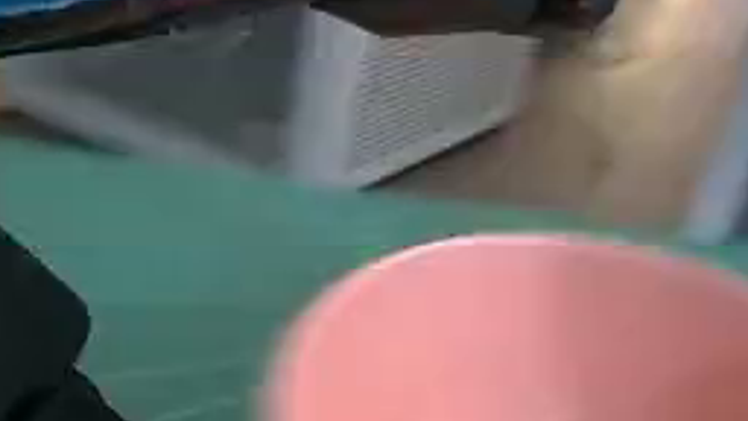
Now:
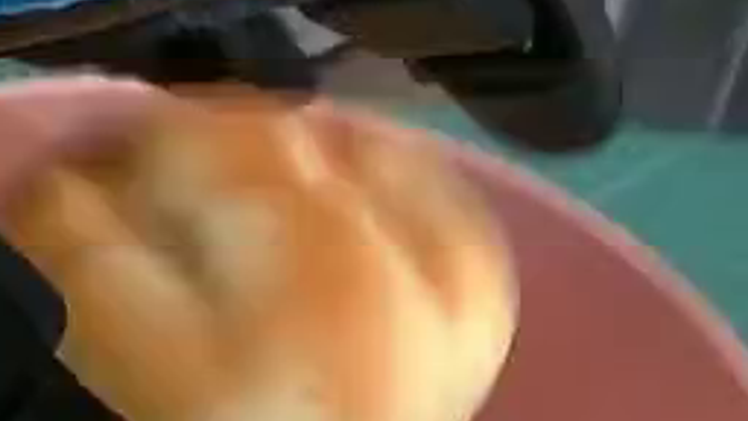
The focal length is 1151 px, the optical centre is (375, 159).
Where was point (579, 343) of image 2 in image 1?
out of view
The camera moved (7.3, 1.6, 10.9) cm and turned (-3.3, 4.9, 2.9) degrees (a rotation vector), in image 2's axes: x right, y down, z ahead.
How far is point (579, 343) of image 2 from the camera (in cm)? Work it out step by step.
Match in image 1: out of view, so can't triangulate
Estimated depth ≈ 24.8 cm
